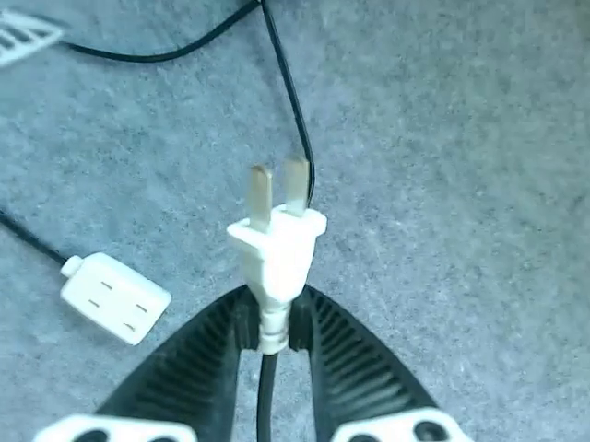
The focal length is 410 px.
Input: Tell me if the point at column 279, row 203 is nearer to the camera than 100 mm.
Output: No.
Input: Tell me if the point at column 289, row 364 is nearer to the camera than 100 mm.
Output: No.
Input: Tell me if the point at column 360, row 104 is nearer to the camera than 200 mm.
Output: No.
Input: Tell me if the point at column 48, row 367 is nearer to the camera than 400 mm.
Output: Yes.
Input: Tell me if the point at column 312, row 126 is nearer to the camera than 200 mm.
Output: No.
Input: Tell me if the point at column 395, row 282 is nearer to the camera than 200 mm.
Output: No.
